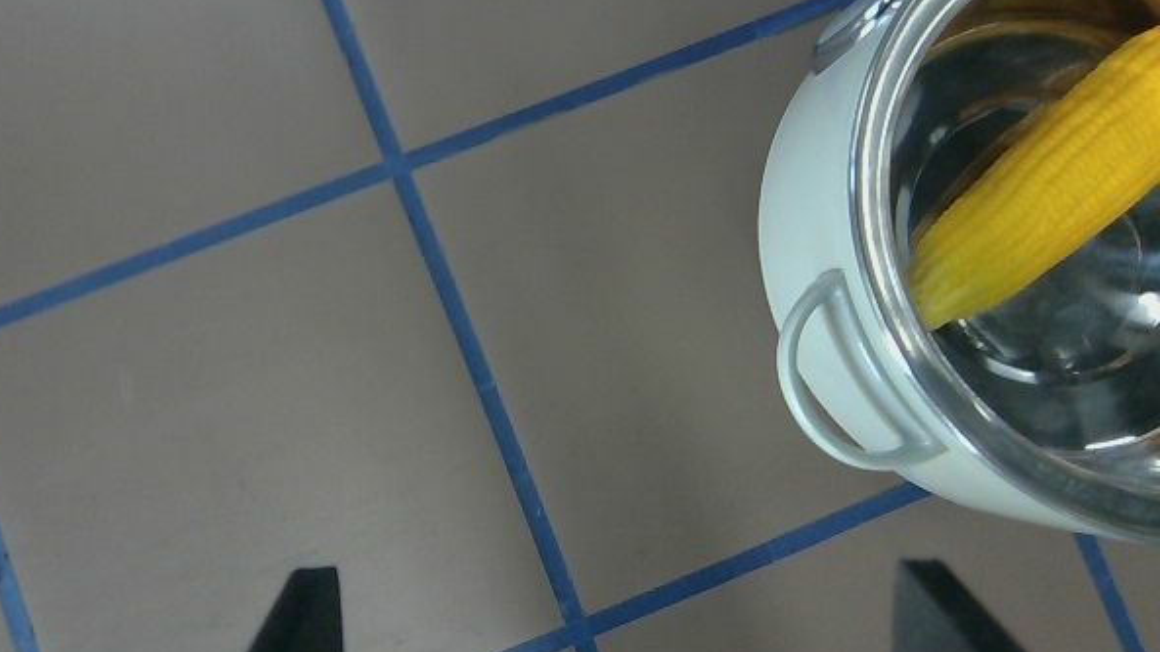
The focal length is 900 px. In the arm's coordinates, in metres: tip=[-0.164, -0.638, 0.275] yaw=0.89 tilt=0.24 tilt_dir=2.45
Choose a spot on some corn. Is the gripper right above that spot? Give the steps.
Corn: pixel (1084, 163)
Where the gripper would land: (566, 456)
Gap right in the image ≈ 0.202 m
Gap up in the image ≈ 0.119 m
Image right, in the arm's axes = (cos(yaw), sin(yaw)) = (cos(0.89), sin(0.89)) = (0.629, 0.777)
Image up, in the arm's axes = (-sin(yaw), cos(yaw)) = (-0.777, 0.629)
Move = gap right × image right + gap up × image up = 0.202 × (0.629, 0.777) + 0.119 × (-0.777, 0.629) = (0.035, 0.232) m
Target = tip + move = (-0.164, -0.638) + (0.035, 0.232) = (-0.129, -0.406) m
Distance to move = √(0.035² + 0.232²) = 0.235 m
Lined up (within 0.02 m)? 0.235 ≥ 0.02, so no
